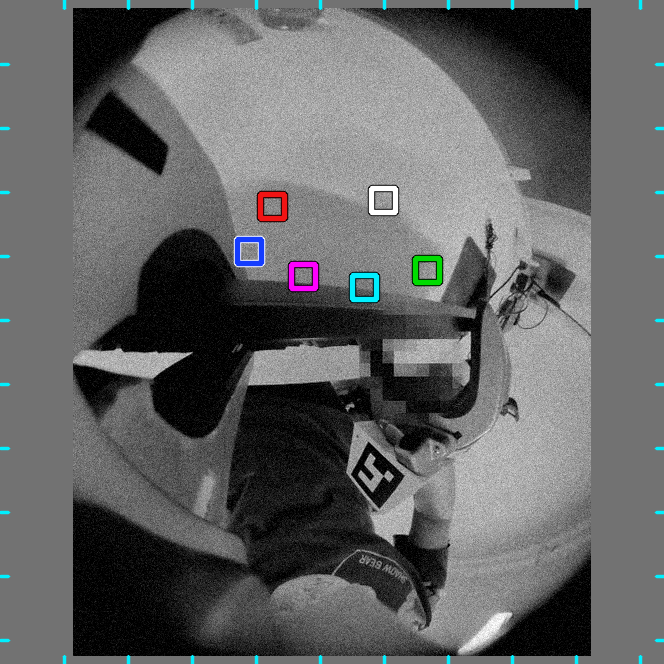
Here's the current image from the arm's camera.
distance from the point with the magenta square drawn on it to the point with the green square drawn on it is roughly 18.8 cm
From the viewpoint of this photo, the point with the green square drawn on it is 20.4 cm away.
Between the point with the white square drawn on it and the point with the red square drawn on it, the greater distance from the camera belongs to the point with the white square drawn on it.
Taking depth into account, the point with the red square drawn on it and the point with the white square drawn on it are 11.7 cm apart.
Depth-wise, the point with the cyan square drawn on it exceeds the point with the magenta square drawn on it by 3.0 cm.
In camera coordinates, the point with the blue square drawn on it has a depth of 12.4 cm.
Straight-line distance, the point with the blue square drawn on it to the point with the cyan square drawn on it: 13.7 cm.
